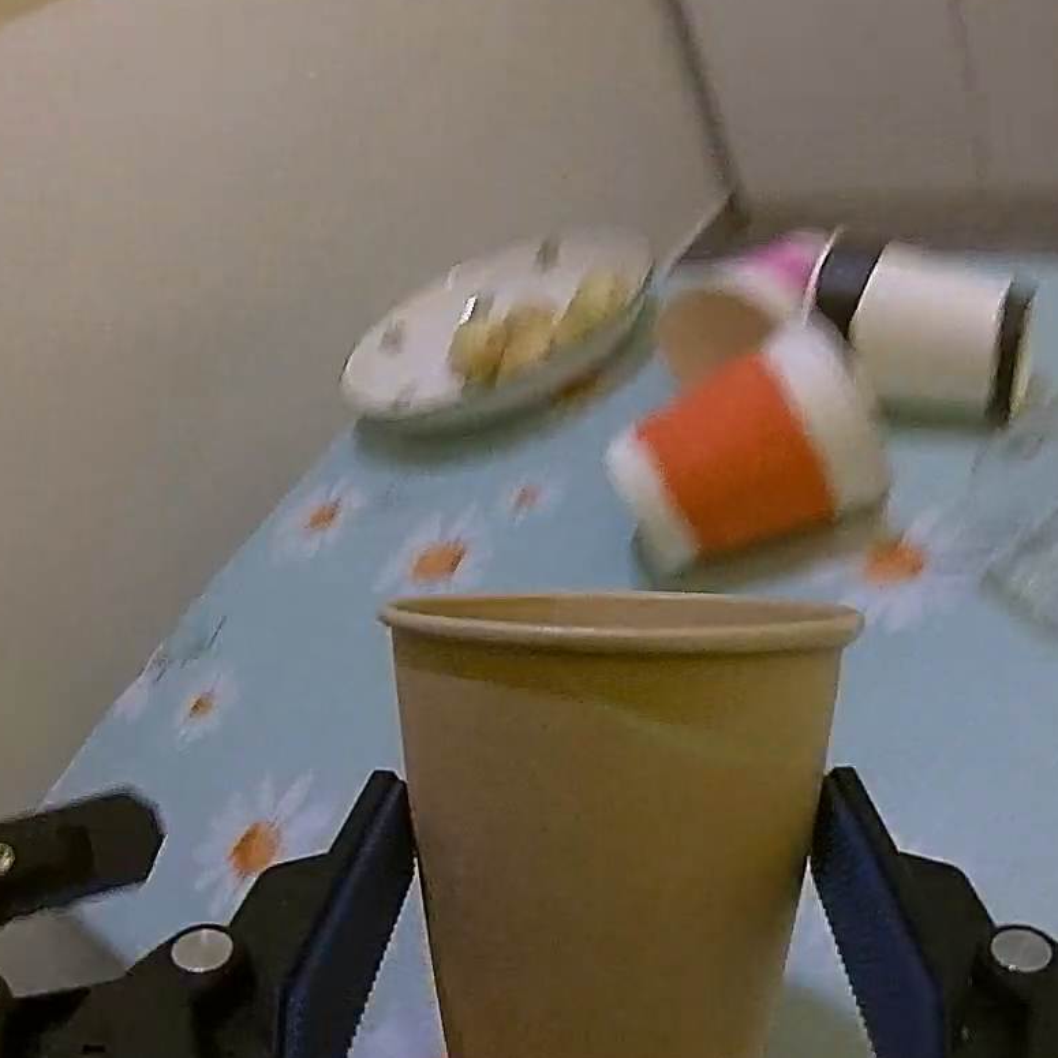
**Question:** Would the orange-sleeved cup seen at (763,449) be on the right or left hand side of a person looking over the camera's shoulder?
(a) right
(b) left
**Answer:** a

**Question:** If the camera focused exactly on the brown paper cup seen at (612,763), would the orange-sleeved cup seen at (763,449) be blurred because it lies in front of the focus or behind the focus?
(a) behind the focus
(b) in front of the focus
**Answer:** a

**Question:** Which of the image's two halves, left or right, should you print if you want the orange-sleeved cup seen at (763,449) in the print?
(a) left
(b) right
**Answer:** b

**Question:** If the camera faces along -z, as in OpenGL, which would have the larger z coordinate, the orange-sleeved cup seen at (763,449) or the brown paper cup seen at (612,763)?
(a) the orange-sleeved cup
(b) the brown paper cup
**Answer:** b

